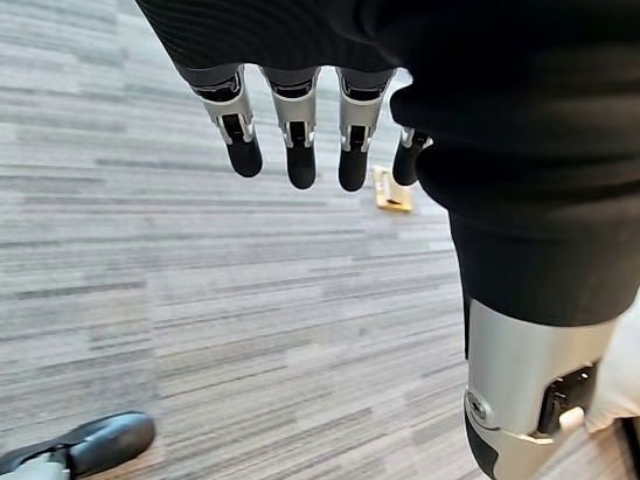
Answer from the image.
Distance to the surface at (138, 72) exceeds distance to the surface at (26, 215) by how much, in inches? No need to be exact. ~6 inches
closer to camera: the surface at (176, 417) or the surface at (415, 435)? The surface at (176, 417)
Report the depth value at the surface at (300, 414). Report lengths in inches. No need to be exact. ~25 inches
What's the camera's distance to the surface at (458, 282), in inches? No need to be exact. ~37 inches
